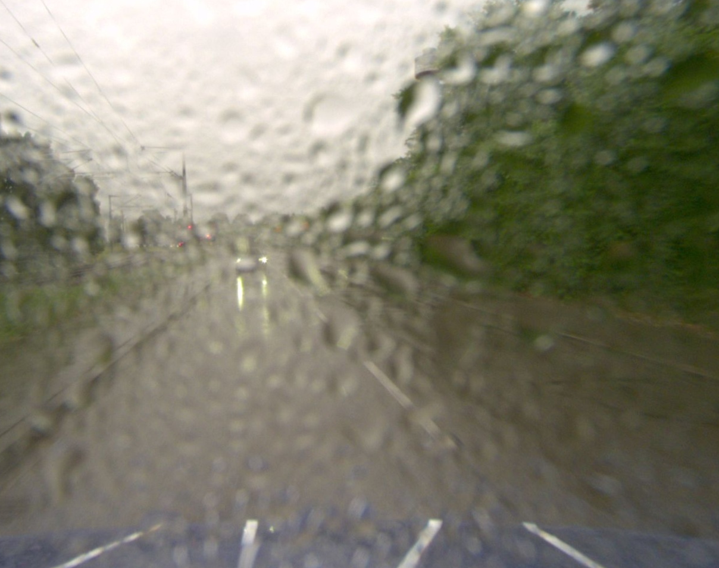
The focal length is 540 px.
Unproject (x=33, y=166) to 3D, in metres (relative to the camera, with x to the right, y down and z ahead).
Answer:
(-20.09, -7.13, 29.56)

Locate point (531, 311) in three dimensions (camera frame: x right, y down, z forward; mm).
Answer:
(3382, 524, 12356)

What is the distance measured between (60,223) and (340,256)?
73.6 feet

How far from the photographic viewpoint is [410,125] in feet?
119

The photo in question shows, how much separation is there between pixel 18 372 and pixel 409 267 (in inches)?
719

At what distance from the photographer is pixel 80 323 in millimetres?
10404

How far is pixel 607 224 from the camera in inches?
435

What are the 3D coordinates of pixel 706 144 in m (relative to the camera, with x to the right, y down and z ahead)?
(4.65, -1.98, 8.57)

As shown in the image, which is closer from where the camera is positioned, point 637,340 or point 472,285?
point 637,340

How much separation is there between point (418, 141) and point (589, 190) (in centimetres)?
2780

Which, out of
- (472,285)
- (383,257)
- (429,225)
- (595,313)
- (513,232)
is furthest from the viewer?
(383,257)

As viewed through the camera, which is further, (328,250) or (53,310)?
(328,250)

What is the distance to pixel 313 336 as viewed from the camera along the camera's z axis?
9998 mm

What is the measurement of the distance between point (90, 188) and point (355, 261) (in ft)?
97.0

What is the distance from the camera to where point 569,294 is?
1249 centimetres

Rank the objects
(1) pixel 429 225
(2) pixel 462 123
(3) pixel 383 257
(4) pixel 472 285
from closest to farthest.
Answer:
(4) pixel 472 285, (1) pixel 429 225, (3) pixel 383 257, (2) pixel 462 123

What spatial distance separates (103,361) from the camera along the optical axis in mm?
6894

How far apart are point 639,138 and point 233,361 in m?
7.25

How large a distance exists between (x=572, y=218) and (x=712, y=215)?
2706mm

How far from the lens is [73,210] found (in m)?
39.6

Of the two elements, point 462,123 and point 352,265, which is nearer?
point 352,265

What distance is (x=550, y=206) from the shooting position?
12.8 metres

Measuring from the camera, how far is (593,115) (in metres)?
10.5
